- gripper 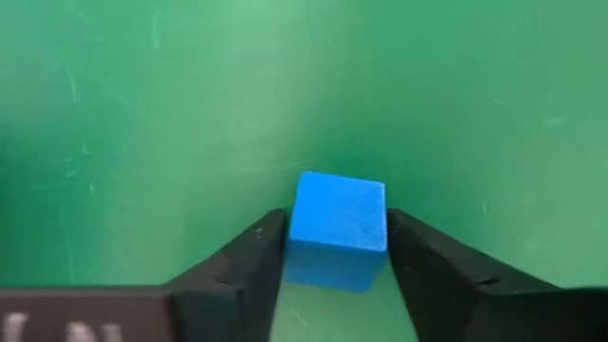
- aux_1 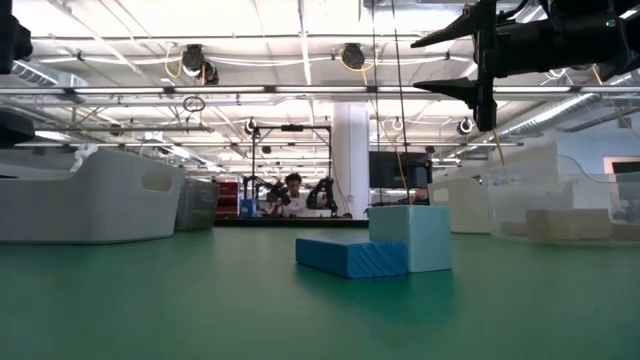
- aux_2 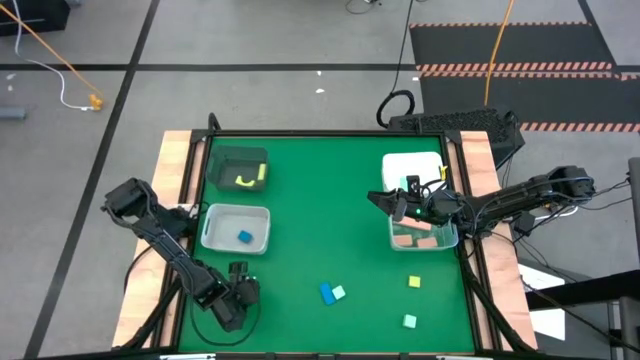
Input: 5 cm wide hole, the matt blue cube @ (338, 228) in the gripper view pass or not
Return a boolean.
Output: True
